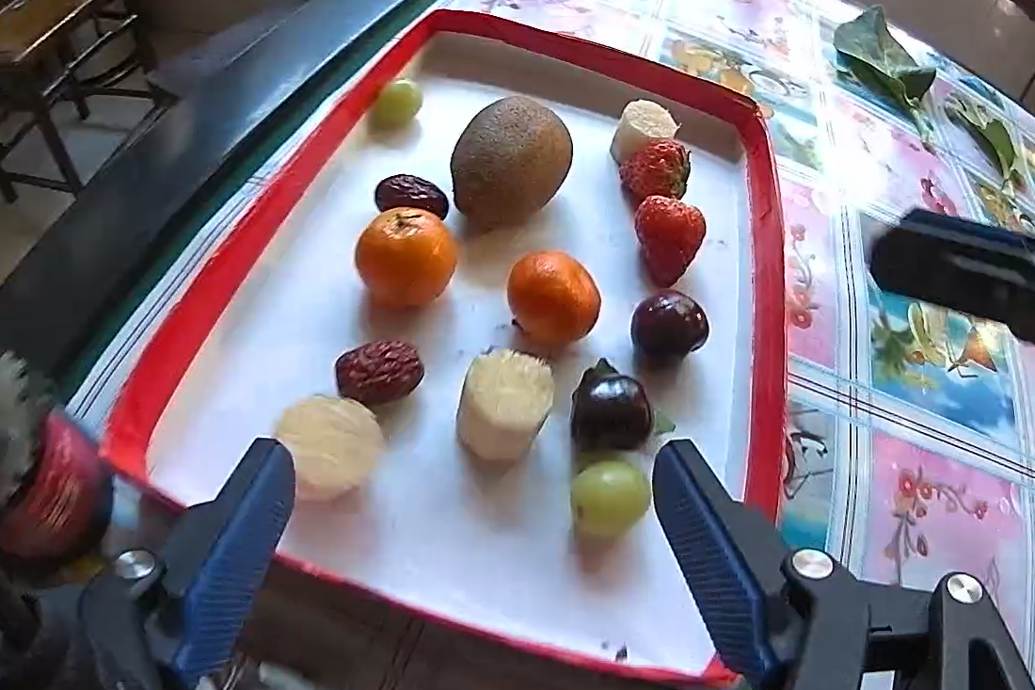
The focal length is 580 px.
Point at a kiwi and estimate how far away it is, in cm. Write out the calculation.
Pixel: (514, 154)
Edge pixels: (464, 130), (553, 195)
Span in pixels = √((553 - 464)² + (195 - 130)²) = 110 px
True span ≈ 4.5 cm
Depth = focal length × true span / span in pixels = 580 × 4.5 / 110 = 23.7 cm
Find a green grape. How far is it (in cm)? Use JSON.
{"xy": [613, 494], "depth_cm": 15.8}
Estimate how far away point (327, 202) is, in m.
0.243
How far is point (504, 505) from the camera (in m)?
0.174
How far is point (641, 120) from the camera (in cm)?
25.8
